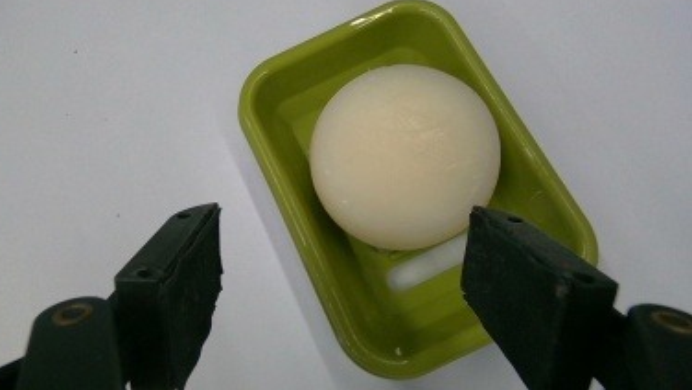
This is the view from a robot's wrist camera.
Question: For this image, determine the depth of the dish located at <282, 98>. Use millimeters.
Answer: Estimated at 171 mm.

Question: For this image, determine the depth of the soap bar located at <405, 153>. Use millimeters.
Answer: Estimated at 132 mm.

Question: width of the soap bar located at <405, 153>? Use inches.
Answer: About 2.5 in across.

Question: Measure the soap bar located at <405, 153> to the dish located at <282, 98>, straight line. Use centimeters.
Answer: ~6.4 cm

